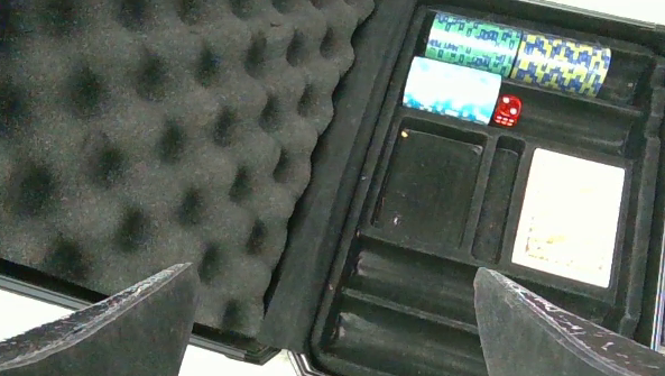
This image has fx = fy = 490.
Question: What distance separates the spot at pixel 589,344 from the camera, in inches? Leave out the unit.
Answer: 3.3

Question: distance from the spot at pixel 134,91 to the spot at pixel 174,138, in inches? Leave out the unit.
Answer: 1.2

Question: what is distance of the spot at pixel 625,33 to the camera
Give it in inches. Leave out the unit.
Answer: 14.6

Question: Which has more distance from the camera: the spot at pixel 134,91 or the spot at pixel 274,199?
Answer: spot at pixel 274,199

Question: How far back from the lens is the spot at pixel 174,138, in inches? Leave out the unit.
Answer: 10.5

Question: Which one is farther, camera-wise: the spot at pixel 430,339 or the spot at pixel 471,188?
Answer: spot at pixel 471,188

